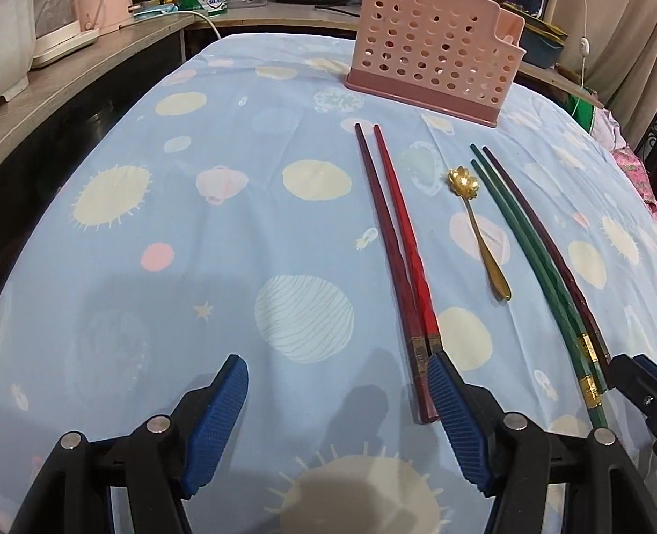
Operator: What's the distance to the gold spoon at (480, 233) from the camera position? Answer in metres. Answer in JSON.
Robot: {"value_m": 0.20}
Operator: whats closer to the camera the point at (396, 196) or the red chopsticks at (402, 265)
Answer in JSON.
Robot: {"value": "red chopsticks at (402, 265)"}
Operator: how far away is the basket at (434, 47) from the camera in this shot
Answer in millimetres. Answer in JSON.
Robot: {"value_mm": 272}
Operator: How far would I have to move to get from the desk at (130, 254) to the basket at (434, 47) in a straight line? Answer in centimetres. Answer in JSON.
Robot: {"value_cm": 33}
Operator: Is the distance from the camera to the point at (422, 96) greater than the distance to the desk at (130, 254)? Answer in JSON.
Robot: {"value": true}
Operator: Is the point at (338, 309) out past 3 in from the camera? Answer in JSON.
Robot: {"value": true}
